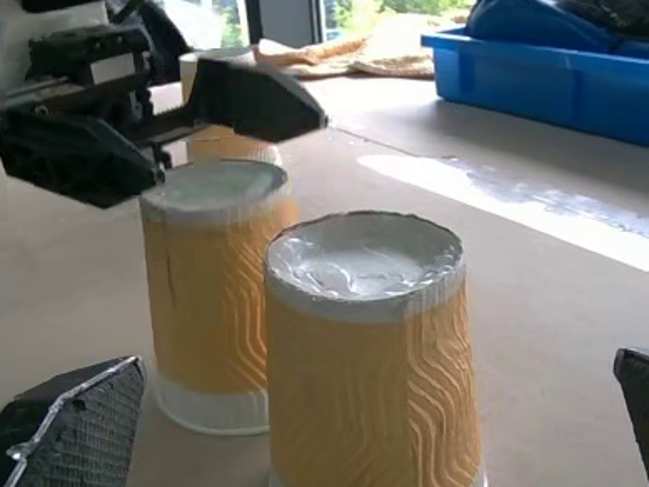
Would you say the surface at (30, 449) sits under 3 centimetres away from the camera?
No.
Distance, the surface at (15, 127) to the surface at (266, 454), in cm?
It's about 14.2 centimetres.
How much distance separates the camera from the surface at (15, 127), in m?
0.224 metres, roughly.
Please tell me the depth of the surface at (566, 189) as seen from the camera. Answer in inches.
The surface at (566, 189) sits about 17.8 inches away.
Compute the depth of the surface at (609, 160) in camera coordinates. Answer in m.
About 0.498 metres.
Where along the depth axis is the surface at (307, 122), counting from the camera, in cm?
Depth: 25.4 centimetres.
